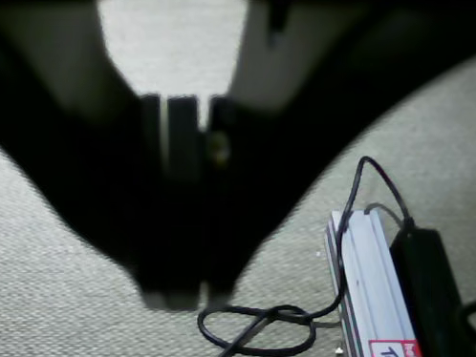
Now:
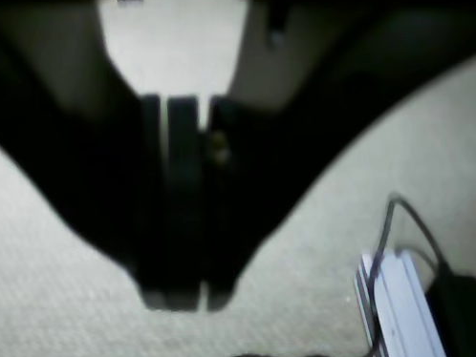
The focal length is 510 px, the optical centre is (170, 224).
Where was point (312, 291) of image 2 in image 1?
[284, 247]
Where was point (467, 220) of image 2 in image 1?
[434, 180]
